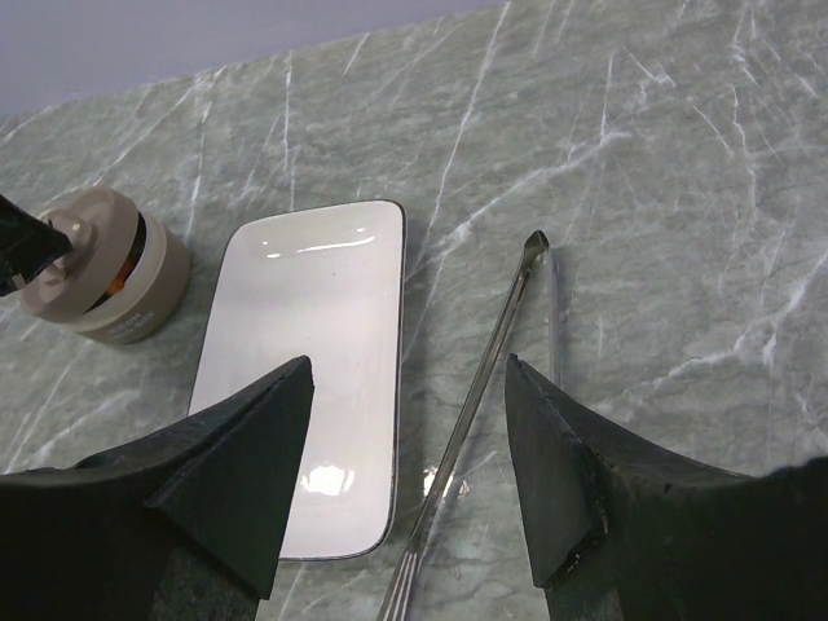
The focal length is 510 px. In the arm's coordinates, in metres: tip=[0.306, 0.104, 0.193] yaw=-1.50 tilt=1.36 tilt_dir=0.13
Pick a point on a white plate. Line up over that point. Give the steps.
White plate: at (308, 285)
Going straight down, the gripper lands at: (506, 475)
Gap right in the image: about -0.142 m
Gap up in the image: about 0.147 m
Image right, in the arm's axes = (cos(yaw), sin(yaw)) = (cos(-1.50), sin(-1.50)) = (0.071, -0.997)
Image up, in the arm's axes = (-sin(yaw), cos(yaw)) = (0.997, 0.071)
Move = gap right * image right + gap up * image up = -0.142 * (0.071, -0.997) + 0.147 * (0.997, 0.071) = (0.136, 0.152) m
Target = tip + move = (0.306, 0.104) + (0.136, 0.152) = (0.442, 0.256) m
Length of the move = sqrt(0.136^2 + 0.152^2) = 0.204 m
Lined up already (within 0.02 m)? 0.204 >= 0.02, so no
